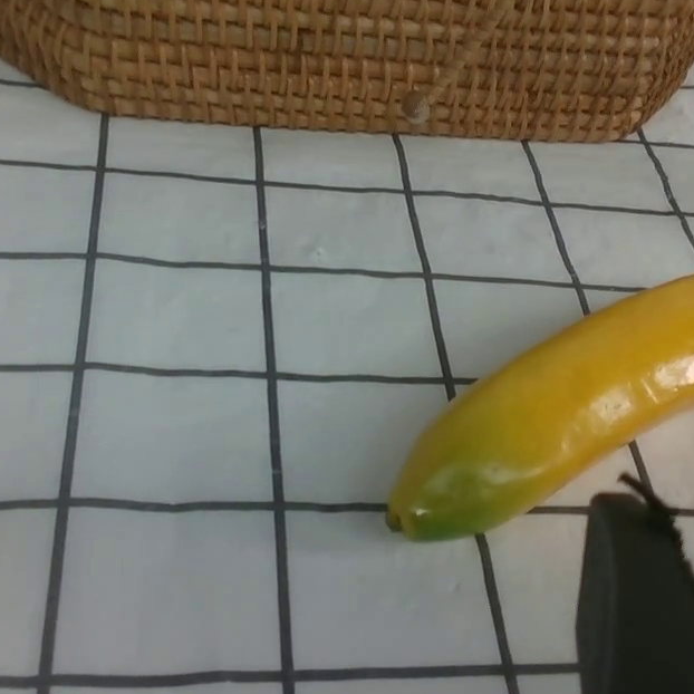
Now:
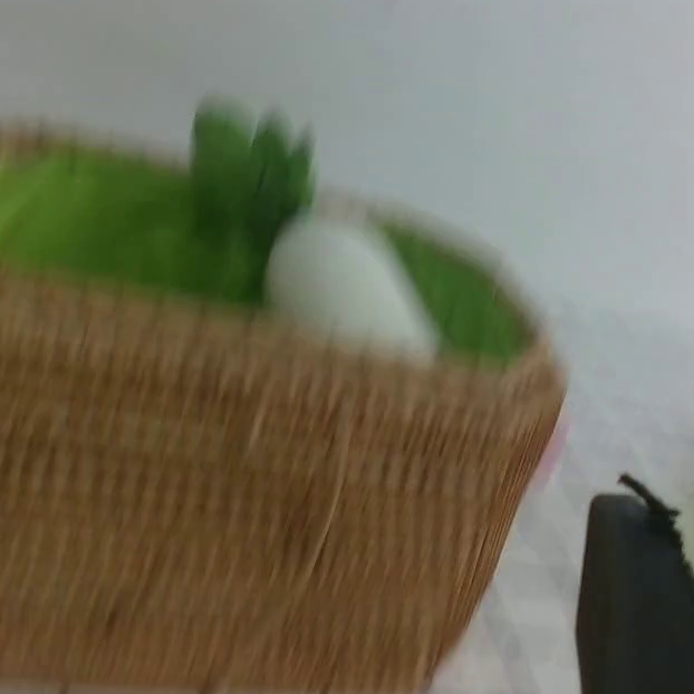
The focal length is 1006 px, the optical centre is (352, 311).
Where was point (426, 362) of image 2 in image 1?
out of view
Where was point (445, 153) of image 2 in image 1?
out of view
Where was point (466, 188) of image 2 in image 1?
out of view
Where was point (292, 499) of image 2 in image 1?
out of view
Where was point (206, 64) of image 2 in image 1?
out of view
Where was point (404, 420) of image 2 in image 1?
out of view
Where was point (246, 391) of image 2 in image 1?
out of view
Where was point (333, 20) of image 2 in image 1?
out of view
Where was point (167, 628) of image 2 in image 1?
[357, 62]
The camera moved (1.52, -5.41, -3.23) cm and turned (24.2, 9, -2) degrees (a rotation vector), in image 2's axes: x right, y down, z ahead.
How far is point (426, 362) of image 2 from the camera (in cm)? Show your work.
In image 1: out of view, so can't triangulate
Depth ≈ 35.8 cm
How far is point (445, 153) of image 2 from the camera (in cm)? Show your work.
In image 1: out of view, so can't triangulate
Depth ≈ 75.9 cm
